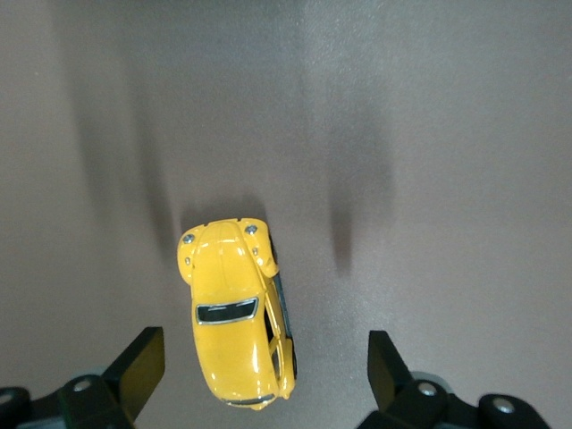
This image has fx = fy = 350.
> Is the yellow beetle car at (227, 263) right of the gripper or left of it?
Easy: left.
